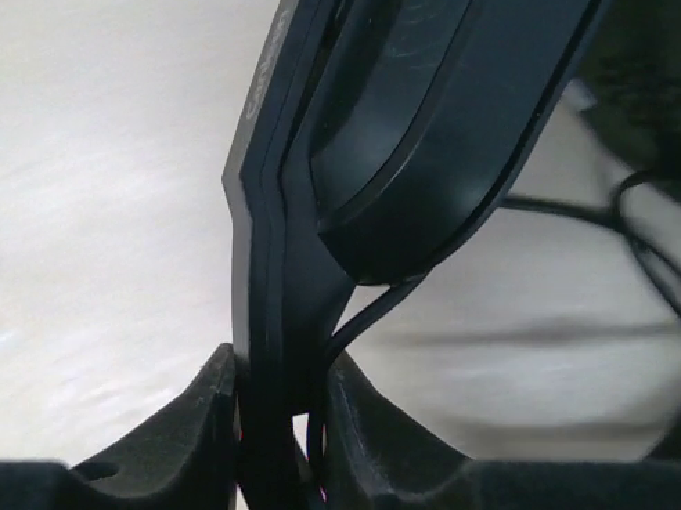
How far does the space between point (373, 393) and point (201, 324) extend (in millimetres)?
122

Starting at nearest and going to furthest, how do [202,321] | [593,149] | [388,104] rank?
[388,104], [593,149], [202,321]

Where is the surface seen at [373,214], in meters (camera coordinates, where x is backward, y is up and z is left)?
(-0.108, 0.007, -0.005)

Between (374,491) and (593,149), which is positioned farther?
(593,149)

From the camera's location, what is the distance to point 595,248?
0.201 metres

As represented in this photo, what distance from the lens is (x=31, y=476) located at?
3.4 centimetres

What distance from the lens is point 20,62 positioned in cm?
19.8

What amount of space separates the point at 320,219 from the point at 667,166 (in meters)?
0.128

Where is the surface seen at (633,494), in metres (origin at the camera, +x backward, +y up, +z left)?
(-0.034, -0.013, -0.016)

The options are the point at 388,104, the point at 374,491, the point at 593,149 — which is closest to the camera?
the point at 374,491

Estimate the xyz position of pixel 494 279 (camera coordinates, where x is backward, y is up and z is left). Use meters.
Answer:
(-0.205, -0.009, -0.051)

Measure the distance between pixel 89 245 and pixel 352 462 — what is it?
0.163 meters

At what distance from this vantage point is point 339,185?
107 mm

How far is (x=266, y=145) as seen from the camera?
0.334ft

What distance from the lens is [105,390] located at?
8.85 inches

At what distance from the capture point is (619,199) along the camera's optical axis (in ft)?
0.647

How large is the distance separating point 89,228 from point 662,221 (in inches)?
7.53

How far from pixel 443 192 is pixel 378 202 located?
0.012 meters

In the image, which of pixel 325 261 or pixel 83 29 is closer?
pixel 325 261

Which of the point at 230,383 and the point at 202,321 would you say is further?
the point at 202,321

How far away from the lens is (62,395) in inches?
8.92

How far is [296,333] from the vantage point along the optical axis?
11.4cm

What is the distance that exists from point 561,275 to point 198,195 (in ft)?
0.406
